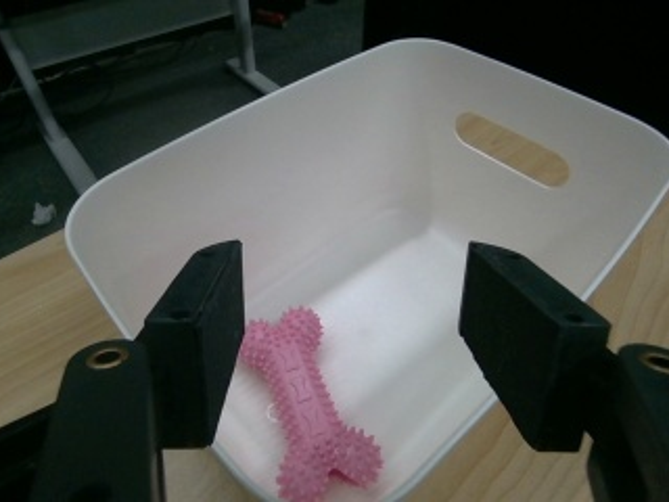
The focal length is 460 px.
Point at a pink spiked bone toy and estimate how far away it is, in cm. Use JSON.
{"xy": [333, 450], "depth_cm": 24.3}
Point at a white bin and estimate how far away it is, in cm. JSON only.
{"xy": [335, 176], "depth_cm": 33.1}
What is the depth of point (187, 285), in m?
0.08
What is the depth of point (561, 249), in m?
0.30
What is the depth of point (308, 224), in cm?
34.0
